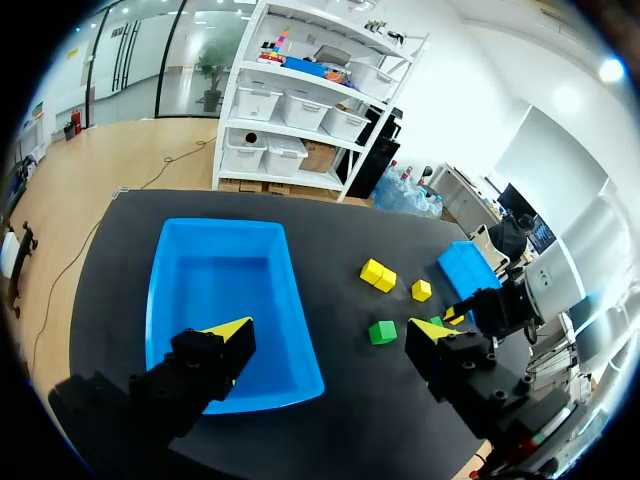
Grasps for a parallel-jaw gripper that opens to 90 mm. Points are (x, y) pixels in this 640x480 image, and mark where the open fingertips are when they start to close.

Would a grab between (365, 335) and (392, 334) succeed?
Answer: Yes

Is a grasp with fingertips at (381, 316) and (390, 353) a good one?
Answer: Yes

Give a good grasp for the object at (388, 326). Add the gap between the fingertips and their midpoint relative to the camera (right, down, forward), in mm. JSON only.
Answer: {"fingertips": [[359, 338], [397, 331]], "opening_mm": 79, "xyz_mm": [80, 144, 308]}

